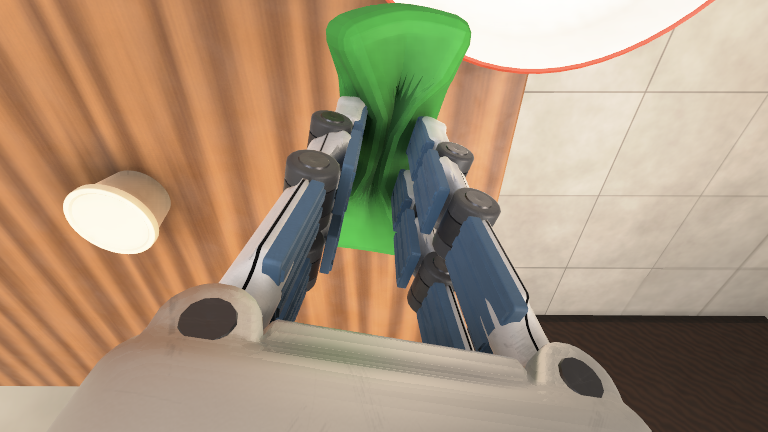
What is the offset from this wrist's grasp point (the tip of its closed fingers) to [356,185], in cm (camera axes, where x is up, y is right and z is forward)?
(-0.3, -1.2, 2.2)

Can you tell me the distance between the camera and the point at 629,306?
1732mm

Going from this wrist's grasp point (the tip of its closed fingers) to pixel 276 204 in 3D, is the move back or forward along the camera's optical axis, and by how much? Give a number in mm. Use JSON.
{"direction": "back", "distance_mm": 63}

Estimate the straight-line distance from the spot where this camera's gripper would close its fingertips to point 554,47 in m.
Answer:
0.20

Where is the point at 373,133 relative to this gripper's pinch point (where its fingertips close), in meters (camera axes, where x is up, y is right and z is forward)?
(0.019, -0.003, 0.003)

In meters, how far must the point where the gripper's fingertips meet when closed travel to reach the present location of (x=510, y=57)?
0.17

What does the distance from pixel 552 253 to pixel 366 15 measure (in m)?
1.61

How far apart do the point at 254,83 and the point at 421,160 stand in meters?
0.24

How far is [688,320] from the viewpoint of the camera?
1.75m

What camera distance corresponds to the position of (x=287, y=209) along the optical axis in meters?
0.08

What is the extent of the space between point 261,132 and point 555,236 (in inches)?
56.03

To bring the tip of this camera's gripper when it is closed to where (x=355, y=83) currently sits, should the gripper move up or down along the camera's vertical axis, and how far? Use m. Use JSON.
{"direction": "up", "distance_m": 0.036}

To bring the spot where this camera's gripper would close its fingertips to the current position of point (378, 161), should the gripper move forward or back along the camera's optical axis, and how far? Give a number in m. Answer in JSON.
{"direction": "forward", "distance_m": 0.019}

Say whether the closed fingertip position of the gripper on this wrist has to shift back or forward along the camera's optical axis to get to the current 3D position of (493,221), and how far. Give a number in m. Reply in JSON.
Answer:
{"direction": "back", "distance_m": 0.049}

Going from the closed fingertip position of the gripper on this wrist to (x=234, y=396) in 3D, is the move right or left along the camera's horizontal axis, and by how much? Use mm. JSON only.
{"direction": "left", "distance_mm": 16}

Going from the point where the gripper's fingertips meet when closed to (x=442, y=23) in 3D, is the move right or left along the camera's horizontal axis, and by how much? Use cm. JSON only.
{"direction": "right", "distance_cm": 2.4}

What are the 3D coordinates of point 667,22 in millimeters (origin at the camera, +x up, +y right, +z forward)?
(132, 194, 231)

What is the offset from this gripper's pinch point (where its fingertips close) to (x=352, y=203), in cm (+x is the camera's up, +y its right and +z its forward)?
(-1.1, -1.5, 3.2)

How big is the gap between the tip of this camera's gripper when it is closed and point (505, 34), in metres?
0.19

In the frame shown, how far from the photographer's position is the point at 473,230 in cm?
9.1
